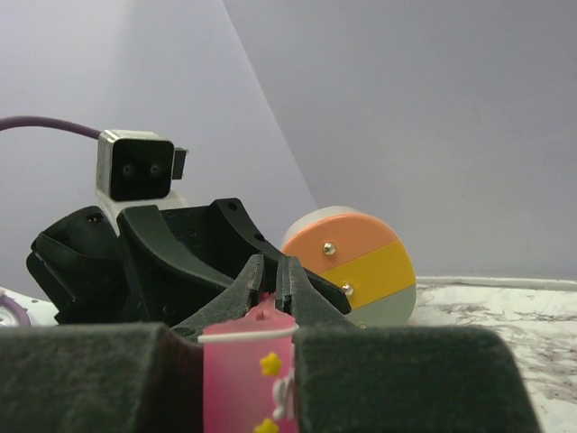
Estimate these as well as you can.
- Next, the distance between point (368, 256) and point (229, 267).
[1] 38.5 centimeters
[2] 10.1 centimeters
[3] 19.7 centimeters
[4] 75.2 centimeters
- [1] 38.5 centimeters
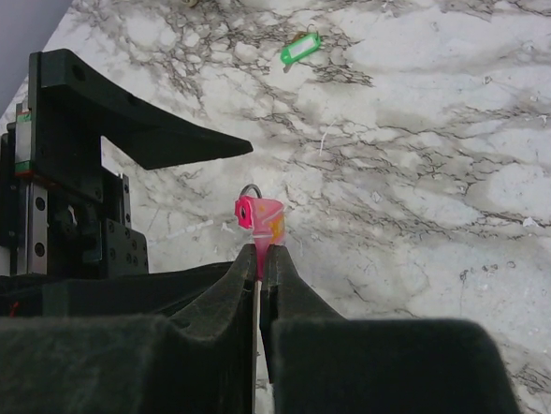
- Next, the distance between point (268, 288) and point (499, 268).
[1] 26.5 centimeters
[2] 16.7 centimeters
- [1] 26.5 centimeters
